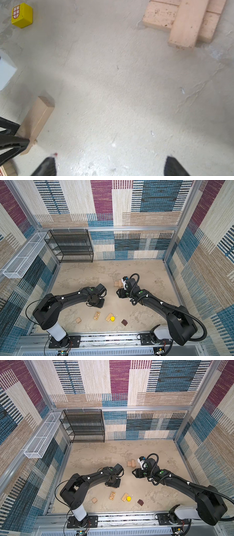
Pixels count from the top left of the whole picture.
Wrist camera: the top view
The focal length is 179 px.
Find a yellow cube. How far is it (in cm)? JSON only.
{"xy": [22, 15], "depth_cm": 28.9}
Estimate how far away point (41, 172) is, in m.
0.080
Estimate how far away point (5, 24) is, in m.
0.337
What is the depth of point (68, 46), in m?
0.262
